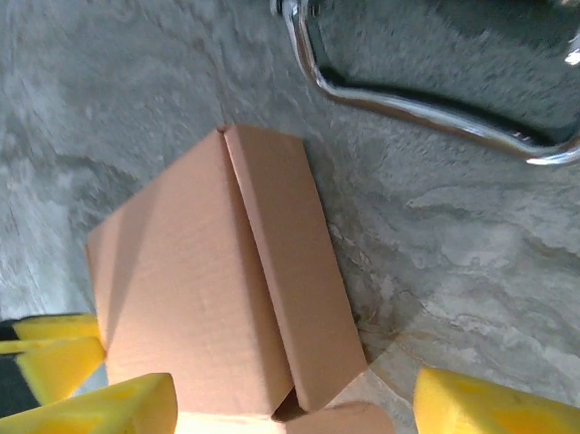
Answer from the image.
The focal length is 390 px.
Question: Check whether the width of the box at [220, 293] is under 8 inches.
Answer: Yes

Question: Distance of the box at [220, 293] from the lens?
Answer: 142 millimetres

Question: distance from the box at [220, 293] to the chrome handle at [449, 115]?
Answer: 96 millimetres

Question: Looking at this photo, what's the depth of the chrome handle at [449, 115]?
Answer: 119 millimetres

